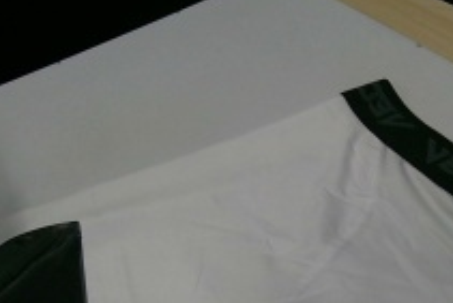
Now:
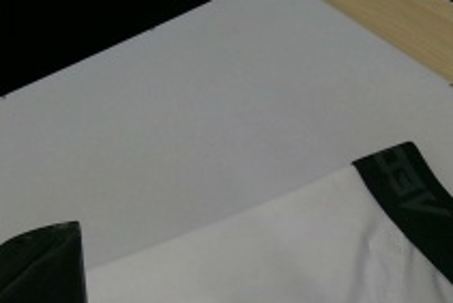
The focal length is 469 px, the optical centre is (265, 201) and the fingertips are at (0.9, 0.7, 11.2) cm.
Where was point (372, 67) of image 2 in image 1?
[356, 33]
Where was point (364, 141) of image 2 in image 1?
[350, 81]
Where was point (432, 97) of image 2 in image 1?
[403, 53]
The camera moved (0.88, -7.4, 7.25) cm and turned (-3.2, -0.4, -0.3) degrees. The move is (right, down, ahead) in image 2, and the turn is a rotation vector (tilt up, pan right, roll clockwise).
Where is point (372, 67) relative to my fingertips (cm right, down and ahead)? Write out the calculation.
Same point in image 1: (356, 33)
Lens distortion: small
Without the rotation = (356, 33) rotated by (3.2, 0.4, 0.3) degrees = (362, 3)
Disparity in y = 3 - 67 = -64 px
Pixels from centre = 3 - 201 = -198 px
Depth = (focal length * move down - pixels from centre * move ahead) / disparity = (469 * (-7.4) - (-198) * 7.25) / (-64) = (-3470.6 - (-1435.5)) / (-64) = -2035.1 / (-64) = 31.8 cm
Right of the camera = (x - centre x) * depth / focal length = (372 - 265) * 31.8 / 469 = 7.3 cm
Down from the camera = (y - centre y) * depth / focal length = (67 - 201) * 31.8 / 469 = -9.1 cm
From the fingertips = (right, down, depth) - fingertips = (7.3, -9.1, 31.8) - (0.9, 0.7, 11.2) = (6.4, -9.8, 20.6) cm
Between the fingers? no
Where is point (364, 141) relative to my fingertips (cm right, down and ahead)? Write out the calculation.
Same point in image 1: (350, 81)
Lens distortion: small
Without the rotation = (350, 81) rotated by (3.2, 0.4, 0.3) degrees = (355, 53)
Disparity in y = 53 - 141 = -88 px
Pixels from centre = 53 - 201 = -148 px
Depth = (focal length * move down - pixels from centre * move ahead) / disparity = (469 * (-7.4) - (-148) * 7.25) / (-88) = (-3470.6 - (-1073)) / (-88) = -2397.6 / (-88) = 27.2 cm
Right of the camera = (x - centre x) * depth / focal length = (364 - 265) * 27.2 / 469 = 5.7 cm
Down from the camera = (y - centre y) * depth / focal length = (141 - 201) * 27.2 / 469 = -3.5 cm
From the fingertips = (right, down, depth) - fingertips = (5.7, -3.5, 27.2) - (0.9, 0.7, 11.2) = (4.8, -4.2, 16.0) cm
Between the fingers? no
